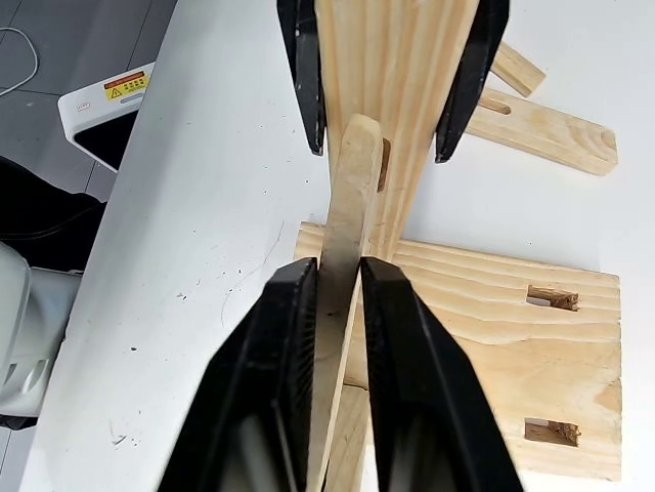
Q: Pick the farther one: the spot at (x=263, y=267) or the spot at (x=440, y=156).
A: Probably the spot at (x=263, y=267).
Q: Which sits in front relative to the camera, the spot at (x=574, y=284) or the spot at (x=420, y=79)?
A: Closer: the spot at (x=420, y=79)
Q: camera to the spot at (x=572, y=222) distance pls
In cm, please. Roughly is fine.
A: Looks like 26 cm.
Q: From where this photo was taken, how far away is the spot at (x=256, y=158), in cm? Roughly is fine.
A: Looks like 26 cm.
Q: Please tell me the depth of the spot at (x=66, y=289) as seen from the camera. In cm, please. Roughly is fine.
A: About 24 cm.
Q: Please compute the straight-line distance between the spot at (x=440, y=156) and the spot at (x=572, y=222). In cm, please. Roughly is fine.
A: About 22 cm apart.
